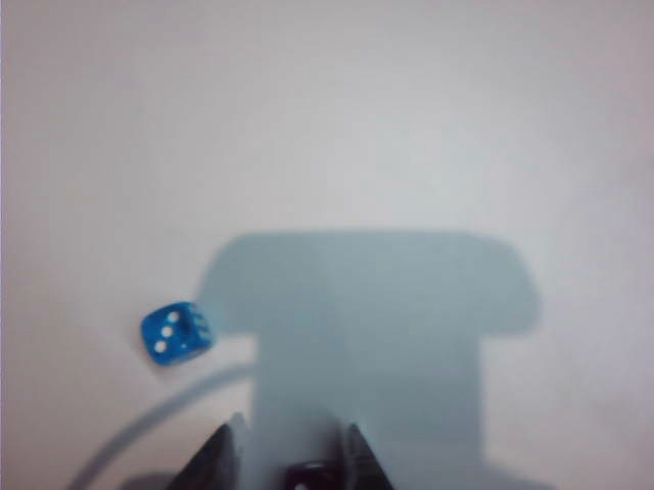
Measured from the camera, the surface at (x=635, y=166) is 12.2 cm away.
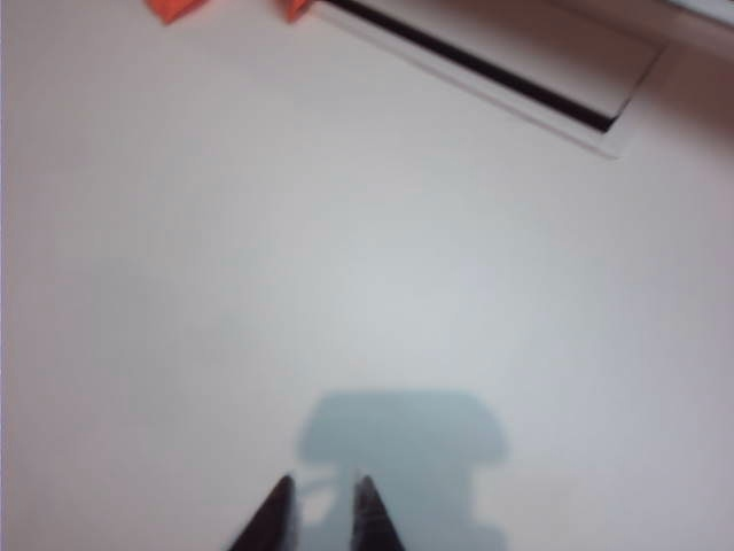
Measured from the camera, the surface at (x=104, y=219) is 28.4 cm away.
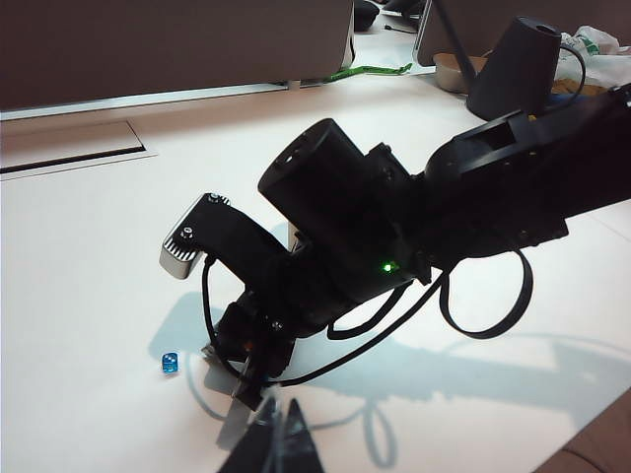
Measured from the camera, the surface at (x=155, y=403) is 34.6 cm away.
